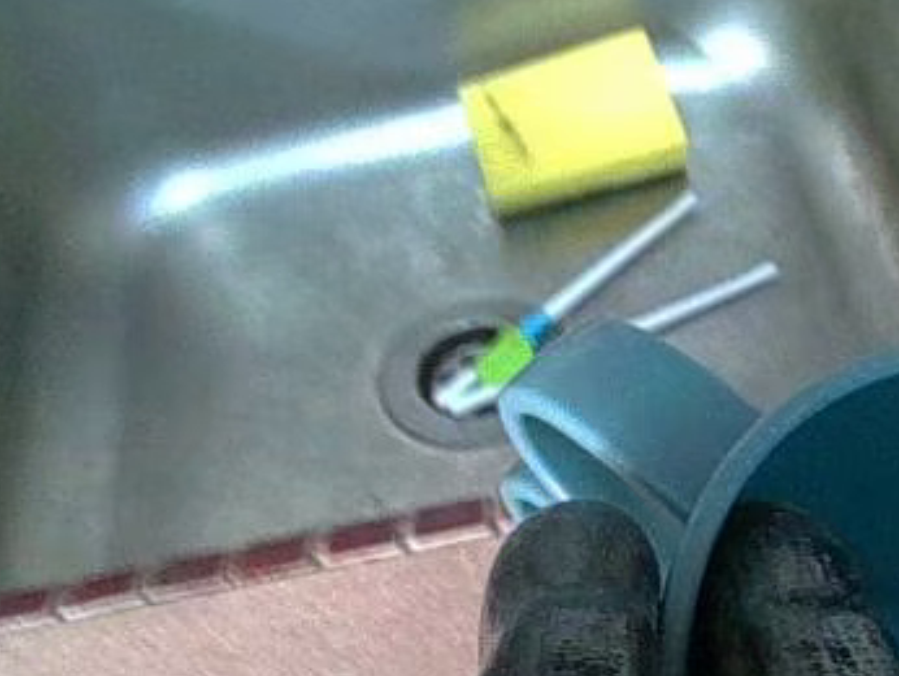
How wide is the yellow sponge at (572,123), for grasping purposes?
=> 3.7 inches.
Can you tell me whether the yellow sponge at (572,123) or the handle at (619,422) is closer to the camera?
=> The handle.
Checking: how far is the handle at (619,422) from the yellow sponge at (572,123)?
=> 16.5 inches.
